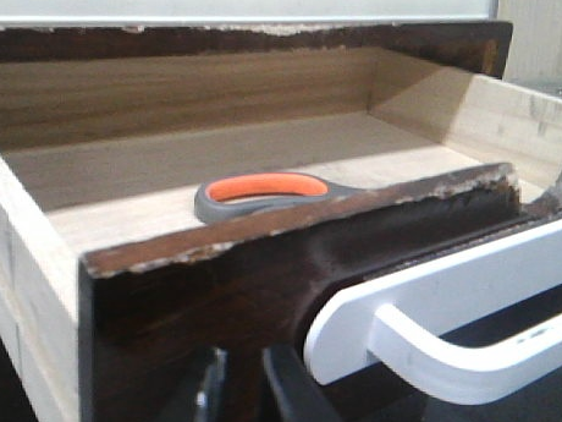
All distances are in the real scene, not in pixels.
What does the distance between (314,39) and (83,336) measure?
8.63 inches

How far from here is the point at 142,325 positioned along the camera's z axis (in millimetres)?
120

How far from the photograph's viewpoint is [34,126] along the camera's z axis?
319 mm

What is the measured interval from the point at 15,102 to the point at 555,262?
0.26 metres

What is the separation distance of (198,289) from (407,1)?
26.5 cm

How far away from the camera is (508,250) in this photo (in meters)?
0.19

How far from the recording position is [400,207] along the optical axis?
6.16 inches

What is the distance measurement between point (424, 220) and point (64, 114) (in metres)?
0.23

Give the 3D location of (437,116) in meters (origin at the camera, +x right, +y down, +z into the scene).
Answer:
(0.108, -0.065, 0.424)

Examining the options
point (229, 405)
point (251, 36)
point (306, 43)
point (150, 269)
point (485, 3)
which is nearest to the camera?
point (150, 269)

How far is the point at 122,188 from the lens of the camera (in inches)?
11.85

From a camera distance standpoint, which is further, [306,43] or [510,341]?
[306,43]

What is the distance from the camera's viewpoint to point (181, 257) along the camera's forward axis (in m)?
0.12

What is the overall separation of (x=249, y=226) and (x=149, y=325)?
1.18 inches

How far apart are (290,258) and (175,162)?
0.21 metres

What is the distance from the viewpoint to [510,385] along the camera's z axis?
0.16 meters

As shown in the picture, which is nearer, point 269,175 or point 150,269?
point 150,269

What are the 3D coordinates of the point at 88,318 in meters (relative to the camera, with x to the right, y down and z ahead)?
(-0.037, 0.021, 0.114)

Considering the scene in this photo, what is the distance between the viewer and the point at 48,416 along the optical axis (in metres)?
0.16

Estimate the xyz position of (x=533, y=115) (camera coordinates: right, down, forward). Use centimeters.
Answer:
(14.9, -5.6, 37.0)

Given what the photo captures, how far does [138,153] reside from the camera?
13.47 inches

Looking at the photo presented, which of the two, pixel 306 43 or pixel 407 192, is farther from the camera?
pixel 306 43

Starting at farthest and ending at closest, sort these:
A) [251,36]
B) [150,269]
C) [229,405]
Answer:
1. [251,36]
2. [229,405]
3. [150,269]
